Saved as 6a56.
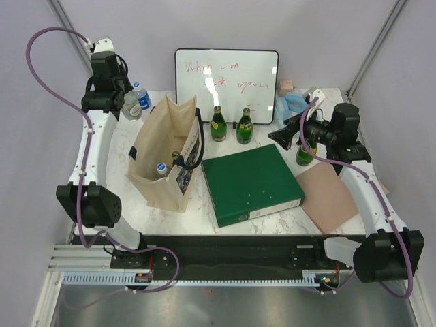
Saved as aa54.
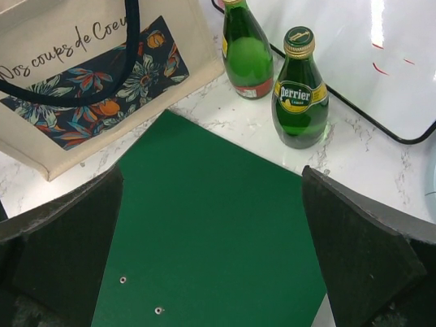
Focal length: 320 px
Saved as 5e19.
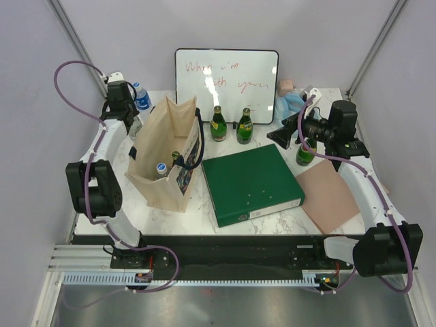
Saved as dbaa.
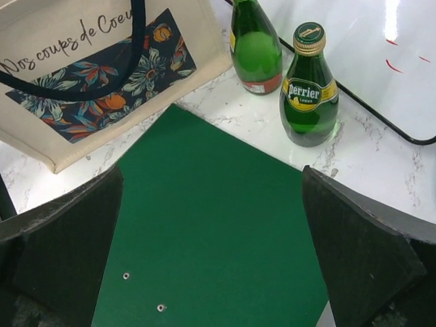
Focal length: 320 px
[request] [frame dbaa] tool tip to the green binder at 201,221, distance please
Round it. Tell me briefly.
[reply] 25 cm in a straight line.
